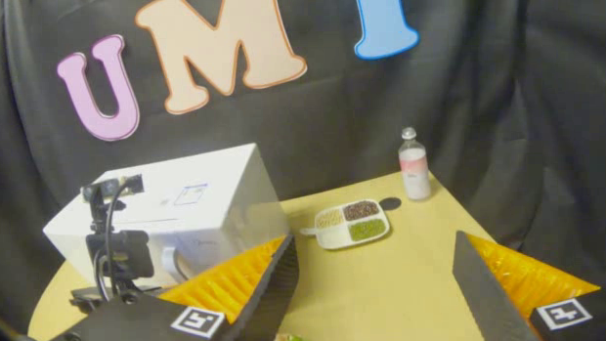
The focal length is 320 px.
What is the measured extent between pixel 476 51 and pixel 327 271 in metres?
0.690

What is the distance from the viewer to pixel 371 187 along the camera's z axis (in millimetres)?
800

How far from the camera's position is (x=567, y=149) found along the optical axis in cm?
62.1

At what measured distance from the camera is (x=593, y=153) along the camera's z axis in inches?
20.38

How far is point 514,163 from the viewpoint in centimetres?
79.7

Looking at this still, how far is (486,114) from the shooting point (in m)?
0.747

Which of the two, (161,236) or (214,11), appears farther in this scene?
(214,11)

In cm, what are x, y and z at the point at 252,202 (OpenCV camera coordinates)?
(-8.8, 6.5, 53.7)

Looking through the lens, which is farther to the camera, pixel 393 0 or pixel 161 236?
pixel 393 0

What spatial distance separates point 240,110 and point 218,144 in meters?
0.119

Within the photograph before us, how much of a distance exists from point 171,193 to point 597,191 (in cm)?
97.1

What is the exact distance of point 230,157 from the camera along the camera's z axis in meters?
0.598

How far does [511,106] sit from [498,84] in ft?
0.334

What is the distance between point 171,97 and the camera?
710 millimetres

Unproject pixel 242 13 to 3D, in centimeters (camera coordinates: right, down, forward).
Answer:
(-15.0, -37.9, 60.1)

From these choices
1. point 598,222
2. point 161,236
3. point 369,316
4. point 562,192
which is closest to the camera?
point 161,236

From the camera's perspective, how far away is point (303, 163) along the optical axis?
0.801 metres

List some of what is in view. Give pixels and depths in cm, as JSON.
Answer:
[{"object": "bottle", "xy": [413, 164], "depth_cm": 63.6}, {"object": "counter", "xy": [379, 307], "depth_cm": 47.1}]
